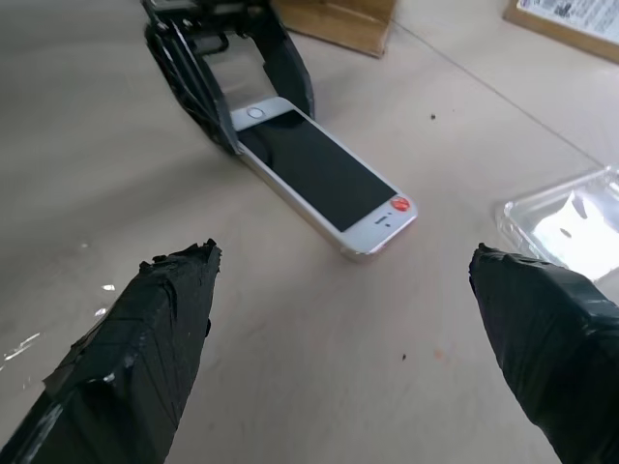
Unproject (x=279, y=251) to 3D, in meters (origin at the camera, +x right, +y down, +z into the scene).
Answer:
(-0.012, 0.010, 0.185)

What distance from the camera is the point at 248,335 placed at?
0.157 m

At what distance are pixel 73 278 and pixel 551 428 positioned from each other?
0.170m

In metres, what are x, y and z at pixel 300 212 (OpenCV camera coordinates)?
(-0.002, -0.010, 0.201)

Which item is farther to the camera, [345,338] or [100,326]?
[345,338]

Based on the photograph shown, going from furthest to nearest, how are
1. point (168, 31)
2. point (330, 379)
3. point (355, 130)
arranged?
point (355, 130) → point (168, 31) → point (330, 379)

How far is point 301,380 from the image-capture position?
5.88 inches

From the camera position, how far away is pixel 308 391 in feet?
0.483

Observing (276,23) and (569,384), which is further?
(276,23)

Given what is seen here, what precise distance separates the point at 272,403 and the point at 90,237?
11.0cm

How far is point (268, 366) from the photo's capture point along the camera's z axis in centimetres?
15.0

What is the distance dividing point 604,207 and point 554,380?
229mm

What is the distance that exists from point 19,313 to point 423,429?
163mm

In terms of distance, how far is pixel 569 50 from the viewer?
38.1 centimetres

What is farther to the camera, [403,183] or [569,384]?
[403,183]

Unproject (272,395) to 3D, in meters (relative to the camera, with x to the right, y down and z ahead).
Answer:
(-0.012, 0.062, 0.144)

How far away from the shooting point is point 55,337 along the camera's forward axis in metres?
0.145

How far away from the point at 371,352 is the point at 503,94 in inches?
10.13

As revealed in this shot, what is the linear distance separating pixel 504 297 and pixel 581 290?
18 mm

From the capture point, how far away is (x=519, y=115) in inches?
11.49

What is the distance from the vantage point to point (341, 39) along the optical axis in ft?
0.976

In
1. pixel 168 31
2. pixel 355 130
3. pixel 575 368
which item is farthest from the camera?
pixel 355 130

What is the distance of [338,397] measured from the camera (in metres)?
0.148
